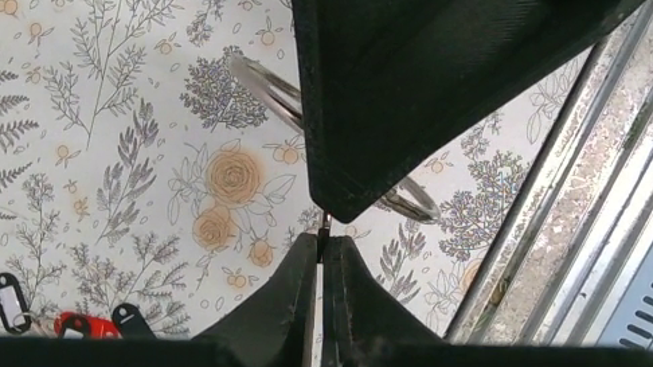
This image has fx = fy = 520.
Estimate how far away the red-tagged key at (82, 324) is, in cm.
39.9
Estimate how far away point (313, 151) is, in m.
0.121
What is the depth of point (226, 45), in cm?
35.6
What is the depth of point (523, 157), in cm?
34.7
